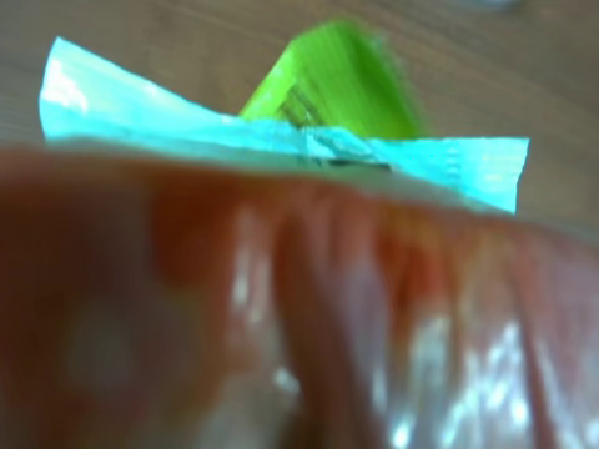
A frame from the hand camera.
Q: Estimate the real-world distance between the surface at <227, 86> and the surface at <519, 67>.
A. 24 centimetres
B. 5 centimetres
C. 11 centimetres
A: A.
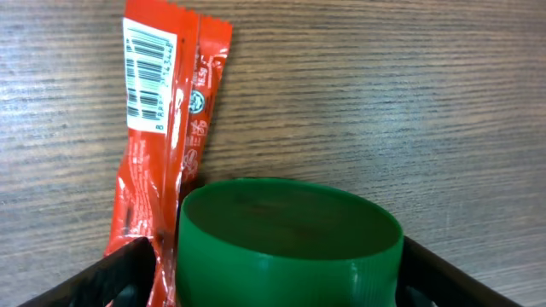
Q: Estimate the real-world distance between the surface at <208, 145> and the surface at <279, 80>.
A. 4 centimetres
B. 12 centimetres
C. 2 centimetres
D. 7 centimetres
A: A.
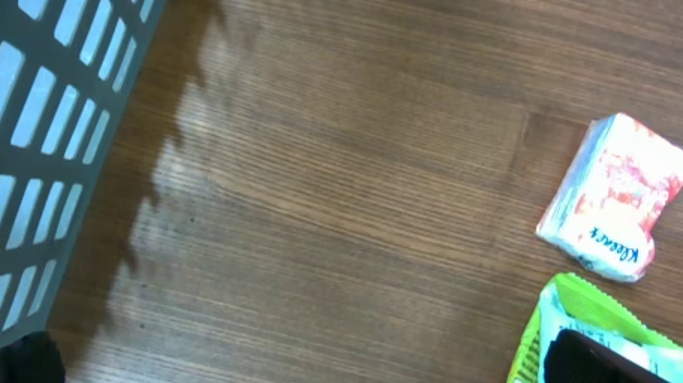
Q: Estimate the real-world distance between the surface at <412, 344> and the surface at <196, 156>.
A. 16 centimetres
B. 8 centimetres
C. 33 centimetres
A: A.
